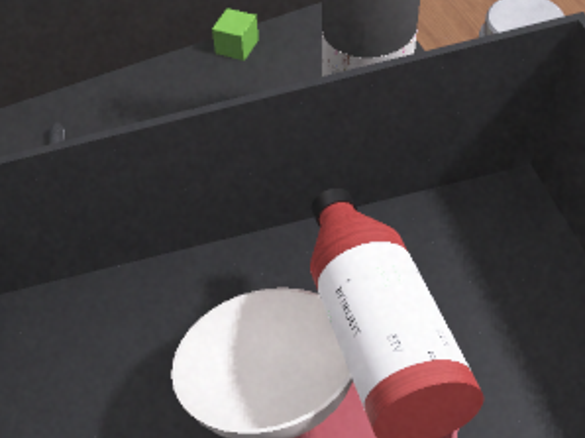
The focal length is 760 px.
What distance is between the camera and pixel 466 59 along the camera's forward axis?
0.60 metres

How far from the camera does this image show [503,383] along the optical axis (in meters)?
0.61

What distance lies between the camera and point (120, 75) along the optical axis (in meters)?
0.84

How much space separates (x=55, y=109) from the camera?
2.669ft

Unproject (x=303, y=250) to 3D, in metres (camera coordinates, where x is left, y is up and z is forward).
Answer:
(-0.009, -0.028, 0.689)

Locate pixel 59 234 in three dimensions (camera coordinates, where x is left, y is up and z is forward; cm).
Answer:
(19.8, -1.3, 62.8)

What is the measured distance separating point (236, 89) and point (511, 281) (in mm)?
343

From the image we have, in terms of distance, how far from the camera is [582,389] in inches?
23.92

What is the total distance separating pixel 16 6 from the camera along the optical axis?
33.86 inches

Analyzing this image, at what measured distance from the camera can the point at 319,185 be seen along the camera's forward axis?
673 mm

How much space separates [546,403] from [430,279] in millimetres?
130

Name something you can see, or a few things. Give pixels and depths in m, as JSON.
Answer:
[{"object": "bottle", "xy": [389, 328], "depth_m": 0.449}, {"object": "bowl", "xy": [262, 366], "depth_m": 0.569}, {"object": "block", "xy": [236, 34], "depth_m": 0.814}]

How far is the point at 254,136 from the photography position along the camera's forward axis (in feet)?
1.97
